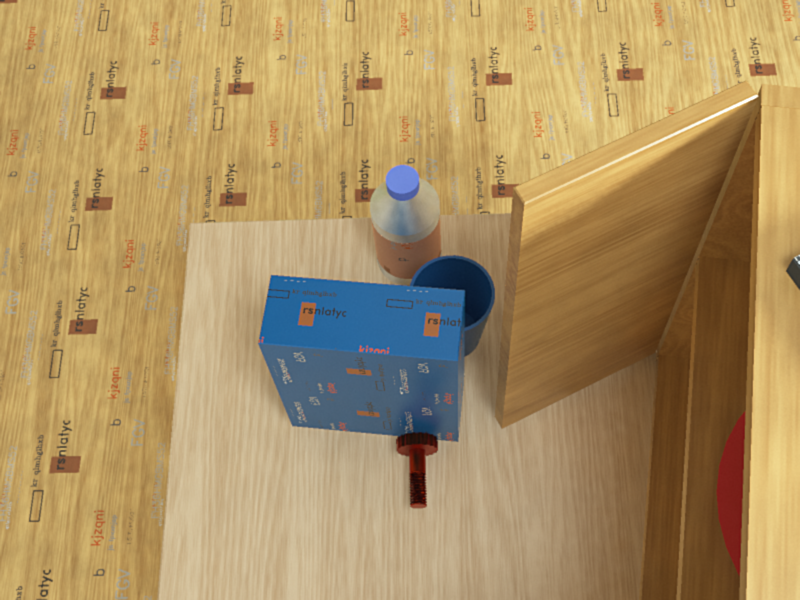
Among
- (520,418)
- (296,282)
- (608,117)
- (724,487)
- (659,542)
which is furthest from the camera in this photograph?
(608,117)

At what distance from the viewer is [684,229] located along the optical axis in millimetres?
828

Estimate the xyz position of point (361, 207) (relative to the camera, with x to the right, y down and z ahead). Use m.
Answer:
(-0.069, -0.166, 1.983)

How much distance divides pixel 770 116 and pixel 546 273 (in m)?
0.182

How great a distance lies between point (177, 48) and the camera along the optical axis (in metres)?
2.160

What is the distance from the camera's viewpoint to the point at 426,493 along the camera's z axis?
1.000 m

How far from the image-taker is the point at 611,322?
0.930m

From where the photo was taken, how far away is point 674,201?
774 millimetres

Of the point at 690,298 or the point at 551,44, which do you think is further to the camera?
the point at 551,44

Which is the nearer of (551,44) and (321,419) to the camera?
(321,419)

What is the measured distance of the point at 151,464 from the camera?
70.56 inches

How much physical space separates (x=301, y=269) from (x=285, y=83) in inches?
41.75

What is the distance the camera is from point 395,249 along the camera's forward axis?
3.439ft

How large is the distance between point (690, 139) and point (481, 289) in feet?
1.199

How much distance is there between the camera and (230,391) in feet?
3.523

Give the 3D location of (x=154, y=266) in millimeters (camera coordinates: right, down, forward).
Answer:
(-433, -59, 1951)

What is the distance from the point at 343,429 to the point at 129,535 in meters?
0.830

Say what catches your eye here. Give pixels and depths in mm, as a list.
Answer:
- bolt [417, 462]: 1005 mm
